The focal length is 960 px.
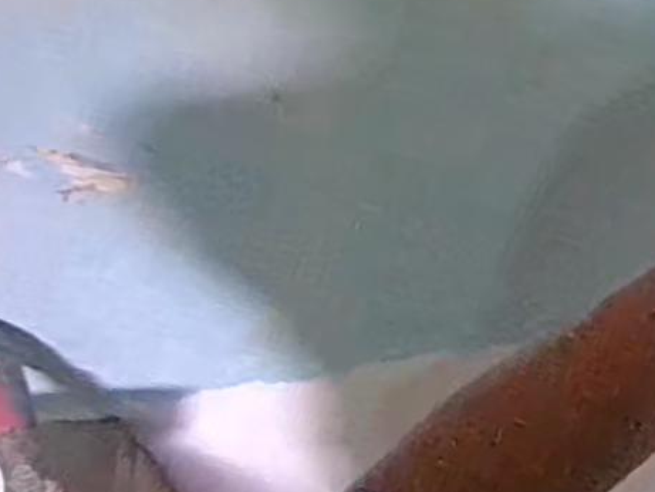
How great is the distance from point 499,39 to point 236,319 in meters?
0.256

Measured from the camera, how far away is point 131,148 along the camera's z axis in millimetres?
457

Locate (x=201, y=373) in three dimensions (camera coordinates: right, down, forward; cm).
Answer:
(-8.1, 8.2, 62.6)

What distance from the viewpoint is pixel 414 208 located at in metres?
0.462

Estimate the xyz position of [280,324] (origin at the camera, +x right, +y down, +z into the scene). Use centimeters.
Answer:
(-2.7, 4.6, 57.0)

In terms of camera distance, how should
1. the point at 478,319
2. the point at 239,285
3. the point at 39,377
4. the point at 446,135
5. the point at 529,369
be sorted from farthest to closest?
the point at 39,377 > the point at 239,285 > the point at 478,319 > the point at 446,135 > the point at 529,369

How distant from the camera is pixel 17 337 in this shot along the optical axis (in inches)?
23.05

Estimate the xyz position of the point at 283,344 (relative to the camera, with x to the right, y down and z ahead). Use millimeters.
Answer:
(-27, 60, 589)

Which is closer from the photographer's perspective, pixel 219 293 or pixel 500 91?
pixel 500 91

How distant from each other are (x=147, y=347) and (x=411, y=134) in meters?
0.260

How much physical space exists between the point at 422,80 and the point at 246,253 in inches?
6.05

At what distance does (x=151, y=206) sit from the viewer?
0.493 metres

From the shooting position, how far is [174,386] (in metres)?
0.638

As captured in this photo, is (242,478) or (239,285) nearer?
(239,285)

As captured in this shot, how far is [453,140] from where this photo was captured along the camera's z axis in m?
0.430

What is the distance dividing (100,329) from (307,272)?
0.156 m

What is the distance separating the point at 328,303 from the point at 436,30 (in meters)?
0.195

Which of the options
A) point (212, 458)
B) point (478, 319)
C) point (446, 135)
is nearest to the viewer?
point (446, 135)

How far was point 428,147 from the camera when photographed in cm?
43.6

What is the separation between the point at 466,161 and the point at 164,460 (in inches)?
14.76

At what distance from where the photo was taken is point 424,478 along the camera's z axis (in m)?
0.351

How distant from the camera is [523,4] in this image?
38.4 centimetres

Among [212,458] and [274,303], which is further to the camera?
[212,458]
